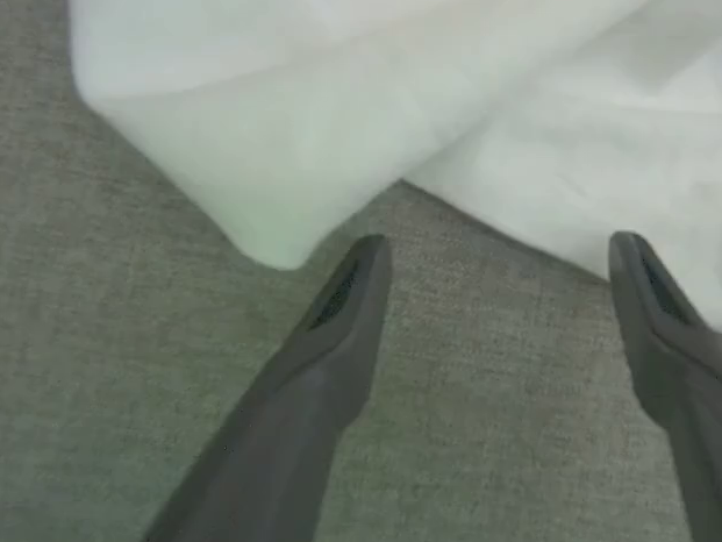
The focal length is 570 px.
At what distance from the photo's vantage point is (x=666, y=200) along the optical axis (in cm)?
12.0

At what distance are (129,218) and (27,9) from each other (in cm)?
4.9

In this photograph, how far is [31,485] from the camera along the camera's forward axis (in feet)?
0.400

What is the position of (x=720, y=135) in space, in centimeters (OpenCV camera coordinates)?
(8.2, -3.1, 11.7)

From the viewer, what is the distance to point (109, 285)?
4.79 inches

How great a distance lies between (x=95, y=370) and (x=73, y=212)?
3.1 cm

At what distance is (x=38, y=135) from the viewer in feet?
0.404

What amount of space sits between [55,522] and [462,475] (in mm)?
77

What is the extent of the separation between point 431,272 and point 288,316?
0.098 feet

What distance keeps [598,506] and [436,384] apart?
0.145 ft

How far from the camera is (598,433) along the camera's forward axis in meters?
0.120

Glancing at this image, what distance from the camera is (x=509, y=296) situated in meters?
0.122

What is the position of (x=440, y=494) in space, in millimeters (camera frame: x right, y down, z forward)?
(16, 46, 121)

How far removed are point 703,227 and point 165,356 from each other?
0.394 ft

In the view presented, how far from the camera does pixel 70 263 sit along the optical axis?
122 millimetres

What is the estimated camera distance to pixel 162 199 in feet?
0.401

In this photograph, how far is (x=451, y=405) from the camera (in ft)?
0.397

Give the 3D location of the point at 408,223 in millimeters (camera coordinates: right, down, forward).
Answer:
(10, -10, 123)
